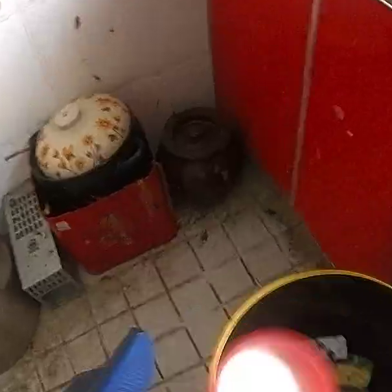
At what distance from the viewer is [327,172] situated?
2.079ft

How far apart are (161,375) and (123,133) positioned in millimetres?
520

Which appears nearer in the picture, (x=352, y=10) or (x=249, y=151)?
(x=352, y=10)

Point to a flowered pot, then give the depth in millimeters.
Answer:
[98, 189], 775 millimeters

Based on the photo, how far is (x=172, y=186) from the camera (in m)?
0.965

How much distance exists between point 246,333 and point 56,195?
1.756 ft

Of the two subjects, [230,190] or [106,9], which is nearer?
[106,9]

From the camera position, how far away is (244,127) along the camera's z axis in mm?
937

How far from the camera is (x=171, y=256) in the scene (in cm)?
98.3

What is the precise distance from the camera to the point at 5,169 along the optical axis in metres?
0.931

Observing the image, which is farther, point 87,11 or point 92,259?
point 92,259

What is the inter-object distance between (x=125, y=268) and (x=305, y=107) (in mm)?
606

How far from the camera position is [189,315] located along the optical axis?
89.1 centimetres

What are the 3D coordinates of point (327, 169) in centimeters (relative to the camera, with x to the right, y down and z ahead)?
(21.4, -4.6, 62.9)

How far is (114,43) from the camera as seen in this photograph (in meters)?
0.824

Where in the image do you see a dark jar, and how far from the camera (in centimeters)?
(201, 149), 90.3 centimeters

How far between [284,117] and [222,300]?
0.443m

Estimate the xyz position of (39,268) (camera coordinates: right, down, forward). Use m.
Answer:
(-0.359, 0.154, 0.844)

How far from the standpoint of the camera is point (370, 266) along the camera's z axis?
2.025 ft
